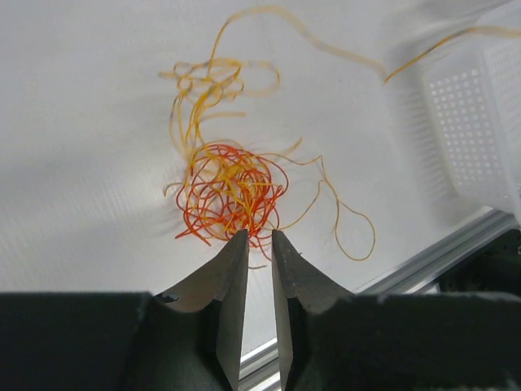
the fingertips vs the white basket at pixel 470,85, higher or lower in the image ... lower
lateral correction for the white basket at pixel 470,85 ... right: 24.4 centimetres
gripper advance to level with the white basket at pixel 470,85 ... 25.6 centimetres
